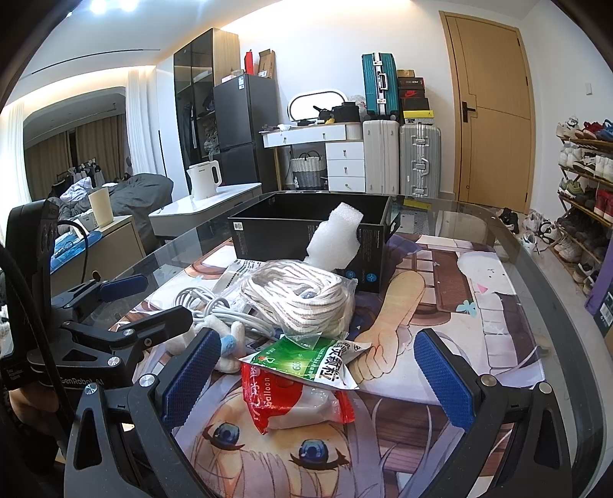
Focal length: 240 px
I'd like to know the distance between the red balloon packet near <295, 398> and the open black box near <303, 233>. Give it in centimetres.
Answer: Straight line: 15.6 cm.
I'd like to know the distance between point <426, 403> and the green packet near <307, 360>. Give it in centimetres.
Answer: Straight line: 8.8 cm.
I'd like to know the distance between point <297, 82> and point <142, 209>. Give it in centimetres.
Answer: Straight line: 201.1 cm.
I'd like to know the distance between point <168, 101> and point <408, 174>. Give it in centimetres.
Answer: Straight line: 315.5 cm.
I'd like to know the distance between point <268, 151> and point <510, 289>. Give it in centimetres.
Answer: Straight line: 248.3 cm.
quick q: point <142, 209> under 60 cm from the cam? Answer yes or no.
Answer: No
